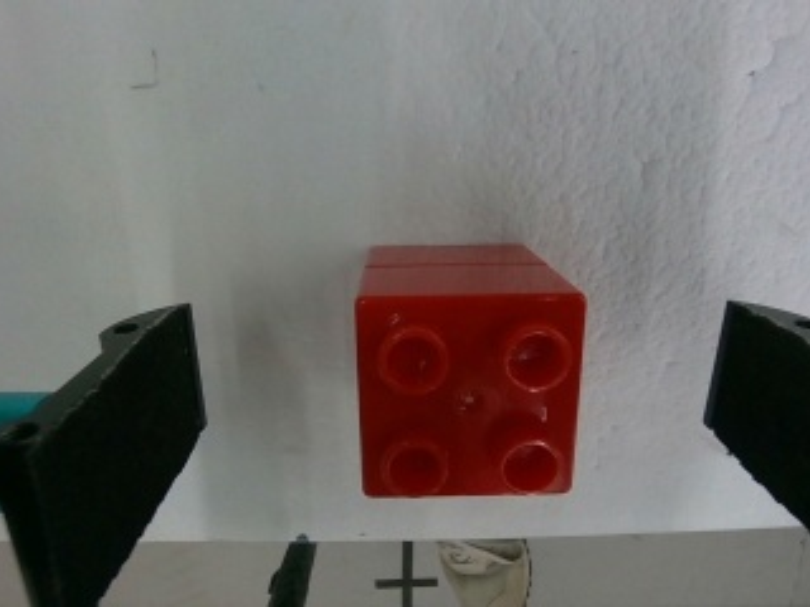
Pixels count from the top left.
[request] Looking at the red brick, how wide is it?
A: 3.1 centimeters
B: 1.5 centimeters
[reply] A
[request] Depth to the red brick, please.
A: 4.1 centimeters
B: 7.6 centimeters
[reply] B
